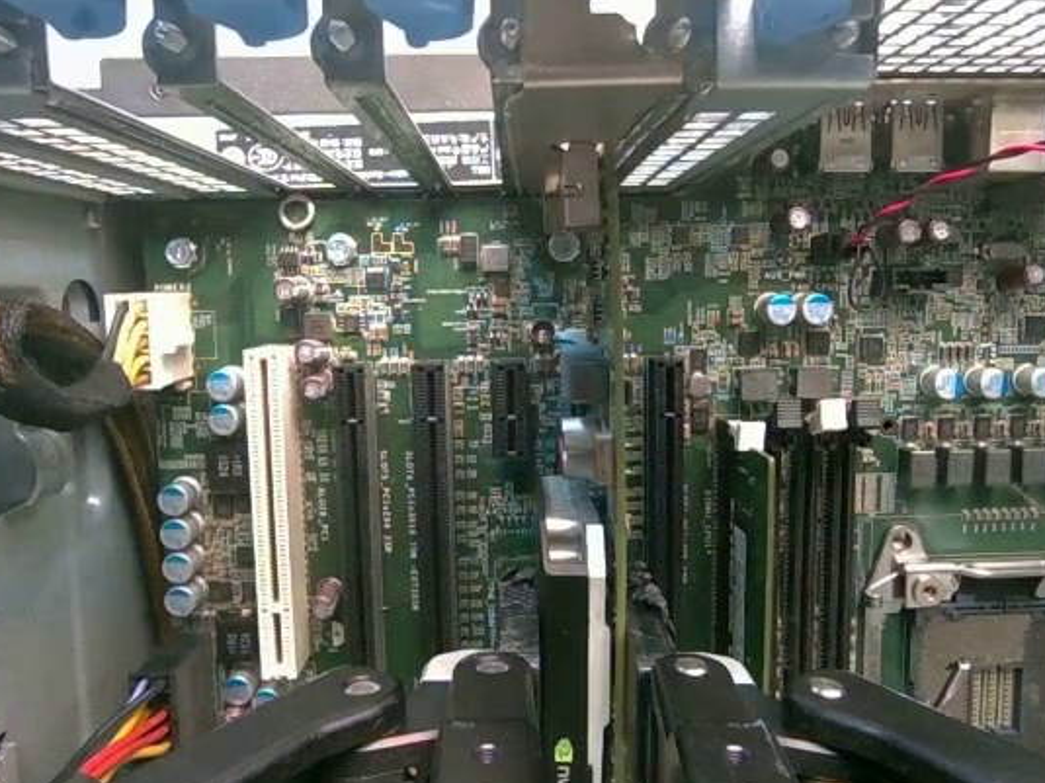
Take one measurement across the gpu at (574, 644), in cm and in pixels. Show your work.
Physical size: about 1.2 cm
Edges: (539, 646), (609, 644)
Size in pixels = sqrt((609 - 539)^2 + (646 - 644)^2) = 70 px
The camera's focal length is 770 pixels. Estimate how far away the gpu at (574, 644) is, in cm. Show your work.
Depth = focal length * physical size / size in pixels = 770 * 1.2 / 70 = 13.2 cm
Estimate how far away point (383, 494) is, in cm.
20.7
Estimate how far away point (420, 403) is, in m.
0.20
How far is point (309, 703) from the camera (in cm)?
9.6
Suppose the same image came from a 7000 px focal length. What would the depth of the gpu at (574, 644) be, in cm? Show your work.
Depth = focal length * physical size / size in pixels = 7000 * 1.2 / 70 = 120.0 cm
